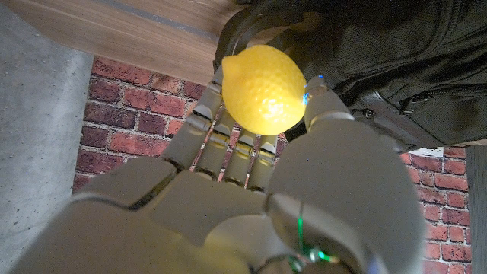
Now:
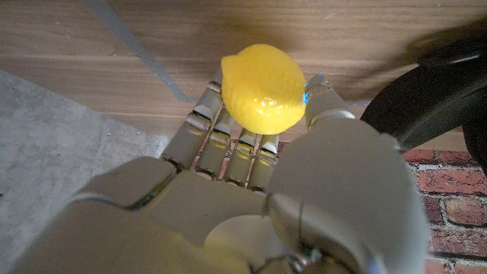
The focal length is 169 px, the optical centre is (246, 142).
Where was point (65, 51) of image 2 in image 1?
out of view
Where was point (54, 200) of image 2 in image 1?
out of view
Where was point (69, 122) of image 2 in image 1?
out of view
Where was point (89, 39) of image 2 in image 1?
out of view
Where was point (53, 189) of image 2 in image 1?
out of view
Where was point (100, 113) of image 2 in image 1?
out of view
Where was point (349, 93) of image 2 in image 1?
[221, 29]
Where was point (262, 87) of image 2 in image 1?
moved
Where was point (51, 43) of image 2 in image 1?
out of view
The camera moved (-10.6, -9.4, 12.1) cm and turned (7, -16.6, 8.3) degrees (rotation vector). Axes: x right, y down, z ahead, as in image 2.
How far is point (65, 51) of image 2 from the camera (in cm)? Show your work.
Match in image 1: out of view, so can't triangulate
Depth by eye ~ 17.4 cm
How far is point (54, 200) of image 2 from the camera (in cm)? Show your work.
Match in image 1: out of view, so can't triangulate
Depth by eye ~ 28.1 cm
